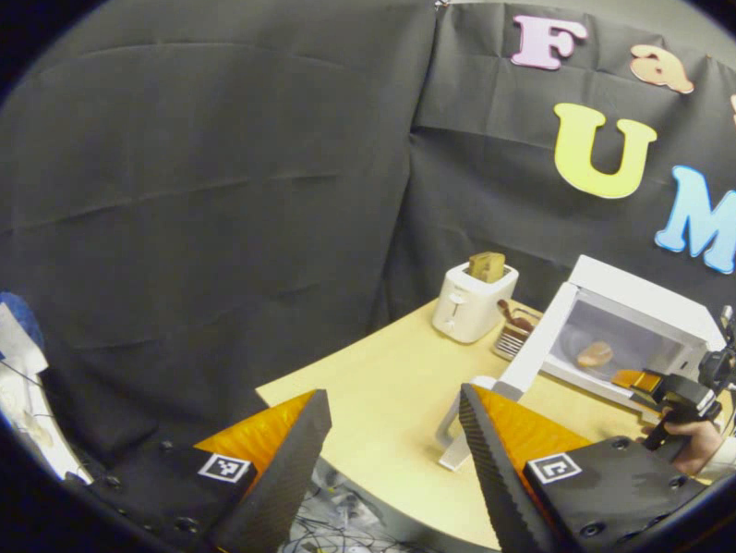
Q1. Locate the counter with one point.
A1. (395, 387)

